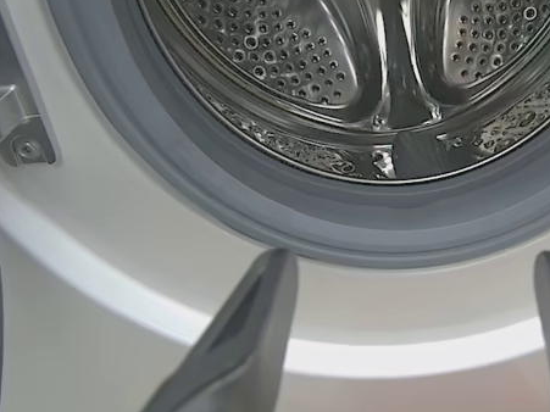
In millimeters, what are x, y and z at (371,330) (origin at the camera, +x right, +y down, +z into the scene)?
(61, 79, 382)

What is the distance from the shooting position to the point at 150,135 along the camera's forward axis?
0.324 m

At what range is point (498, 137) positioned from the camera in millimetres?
348

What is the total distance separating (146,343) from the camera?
38.8cm

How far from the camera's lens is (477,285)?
366mm

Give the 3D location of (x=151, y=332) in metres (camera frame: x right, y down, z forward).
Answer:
(-0.069, 0.073, 0.382)

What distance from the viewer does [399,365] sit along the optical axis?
1.243 ft

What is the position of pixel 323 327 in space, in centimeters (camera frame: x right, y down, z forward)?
(3.1, 7.6, 38.4)

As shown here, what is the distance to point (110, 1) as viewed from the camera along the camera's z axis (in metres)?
0.278

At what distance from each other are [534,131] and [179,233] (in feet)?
0.699

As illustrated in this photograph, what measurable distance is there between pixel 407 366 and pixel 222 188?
0.528 ft

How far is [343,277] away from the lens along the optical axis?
375 mm

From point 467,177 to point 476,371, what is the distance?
13.5cm

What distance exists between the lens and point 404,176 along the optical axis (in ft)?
1.220

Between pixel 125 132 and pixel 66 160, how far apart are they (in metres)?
0.034

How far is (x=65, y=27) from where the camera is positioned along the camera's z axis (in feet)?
0.933
